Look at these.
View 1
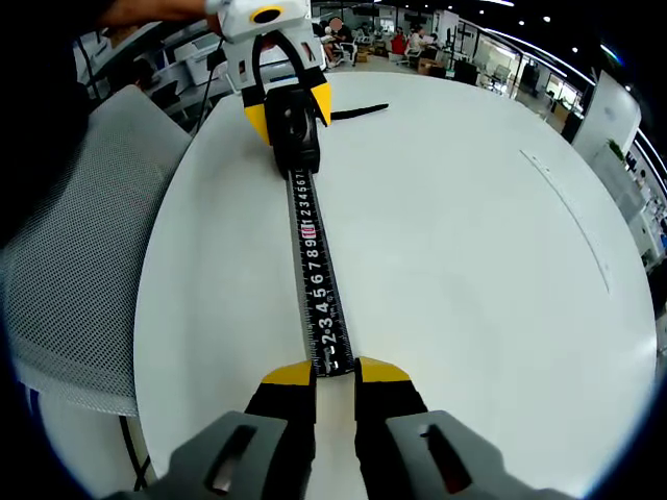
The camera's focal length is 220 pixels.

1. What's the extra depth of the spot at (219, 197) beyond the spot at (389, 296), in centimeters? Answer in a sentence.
The distance from the camera to the spot at (219, 197) exceeds that to the spot at (389, 296) by 5.6 centimetres.
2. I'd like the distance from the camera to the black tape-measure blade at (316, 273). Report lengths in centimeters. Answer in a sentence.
The range from the camera to the black tape-measure blade at (316, 273) is 14.6 centimetres.
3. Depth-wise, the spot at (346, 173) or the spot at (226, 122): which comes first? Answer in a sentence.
Of the spot at (346, 173) and the spot at (226, 122), the camera is closer to the spot at (346, 173).
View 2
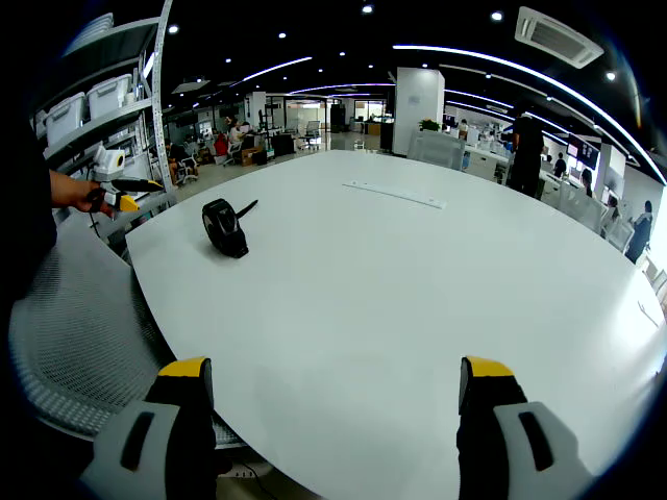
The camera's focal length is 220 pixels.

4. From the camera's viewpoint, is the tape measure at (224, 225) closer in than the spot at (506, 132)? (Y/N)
Y.
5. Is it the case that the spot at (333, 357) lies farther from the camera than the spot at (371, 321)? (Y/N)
N.
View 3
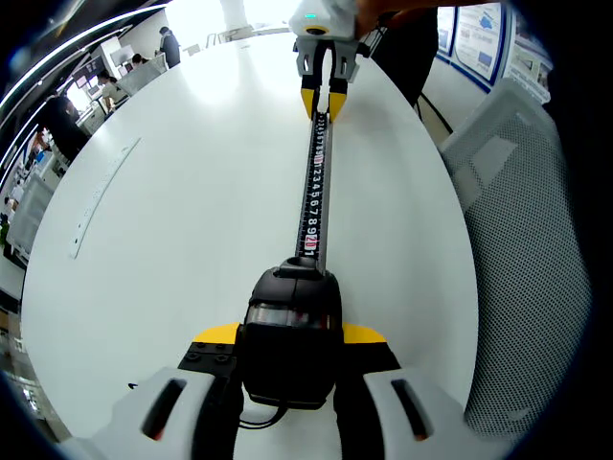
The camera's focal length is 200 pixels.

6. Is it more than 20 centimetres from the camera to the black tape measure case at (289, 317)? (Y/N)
N.
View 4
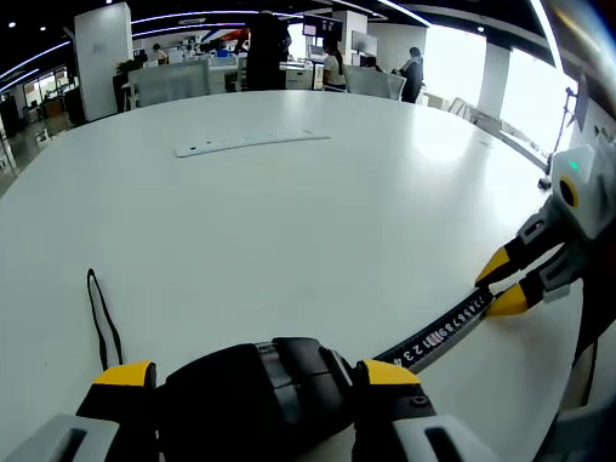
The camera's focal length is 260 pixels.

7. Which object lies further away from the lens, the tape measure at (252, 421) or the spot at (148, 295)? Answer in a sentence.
Looking at the tape measure at (252, 421) and the spot at (148, 295), the one further back is the spot at (148, 295).
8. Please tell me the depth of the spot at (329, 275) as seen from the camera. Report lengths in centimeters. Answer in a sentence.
The spot at (329, 275) has a depth from the camera of 21.5 centimetres.
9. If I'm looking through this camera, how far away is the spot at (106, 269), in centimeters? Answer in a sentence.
From the viewpoint of this photo, the spot at (106, 269) is 17.9 centimetres away.
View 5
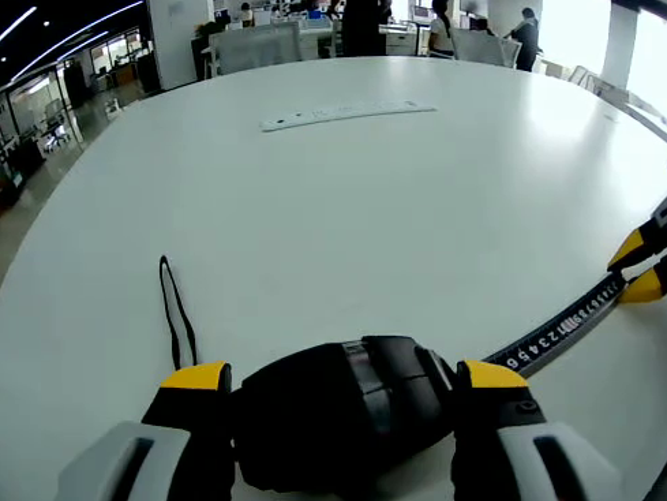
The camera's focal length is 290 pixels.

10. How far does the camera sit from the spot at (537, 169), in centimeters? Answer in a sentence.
The camera is separated from the spot at (537, 169) by 30.4 centimetres.
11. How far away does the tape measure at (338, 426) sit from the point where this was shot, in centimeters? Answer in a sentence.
The camera depth at the tape measure at (338, 426) is 6.4 centimetres.
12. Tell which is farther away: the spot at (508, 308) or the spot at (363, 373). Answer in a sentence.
Of the spot at (508, 308) and the spot at (363, 373), the one sitting further away is the spot at (508, 308).
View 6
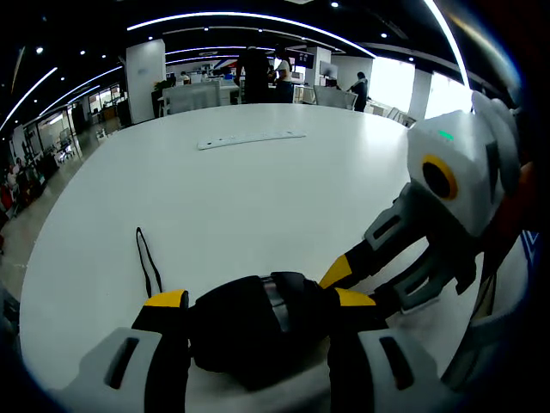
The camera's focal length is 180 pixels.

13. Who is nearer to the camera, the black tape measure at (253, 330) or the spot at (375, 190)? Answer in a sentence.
Looking at the black tape measure at (253, 330) and the spot at (375, 190), the camera sits closer to the black tape measure at (253, 330).
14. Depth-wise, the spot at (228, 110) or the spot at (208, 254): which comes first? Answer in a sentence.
Out of the spot at (228, 110) and the spot at (208, 254), closest to the camera is the spot at (208, 254).
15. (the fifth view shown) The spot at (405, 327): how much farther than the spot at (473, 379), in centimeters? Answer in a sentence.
The extra depth of the spot at (405, 327) over the spot at (473, 379) is 8.7 centimetres.
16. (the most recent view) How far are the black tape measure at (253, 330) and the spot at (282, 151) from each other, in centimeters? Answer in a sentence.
The distance separating the black tape measure at (253, 330) and the spot at (282, 151) is roughly 37.8 centimetres.
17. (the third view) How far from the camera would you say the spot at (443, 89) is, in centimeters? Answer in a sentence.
The camera is separated from the spot at (443, 89) by 129.5 centimetres.
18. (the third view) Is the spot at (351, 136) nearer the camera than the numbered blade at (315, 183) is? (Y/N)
N.
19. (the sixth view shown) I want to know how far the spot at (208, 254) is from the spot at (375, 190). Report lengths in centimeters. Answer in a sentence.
As the crow flies, the spot at (208, 254) to the spot at (375, 190) is 30.5 centimetres.
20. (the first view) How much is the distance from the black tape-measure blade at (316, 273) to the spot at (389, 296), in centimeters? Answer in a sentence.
Measured point to point, the black tape-measure blade at (316, 273) and the spot at (389, 296) are 5.3 centimetres apart.
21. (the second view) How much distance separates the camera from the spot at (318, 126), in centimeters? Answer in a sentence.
The spot at (318, 126) lies at roughly 509.7 centimetres from the camera.
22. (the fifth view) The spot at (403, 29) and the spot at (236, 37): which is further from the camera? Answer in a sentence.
Of the spot at (403, 29) and the spot at (236, 37), the camera is farther from the spot at (403, 29).
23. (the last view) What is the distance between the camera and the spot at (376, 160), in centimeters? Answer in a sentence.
Seen from the camera, the spot at (376, 160) lies at a depth of 41.6 centimetres.
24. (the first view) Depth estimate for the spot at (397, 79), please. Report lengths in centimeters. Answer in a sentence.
The distance from the camera to the spot at (397, 79) is 42.3 centimetres.
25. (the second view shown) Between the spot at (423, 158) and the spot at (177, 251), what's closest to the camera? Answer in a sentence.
Of the spot at (423, 158) and the spot at (177, 251), nearest the camera position is the spot at (177, 251).
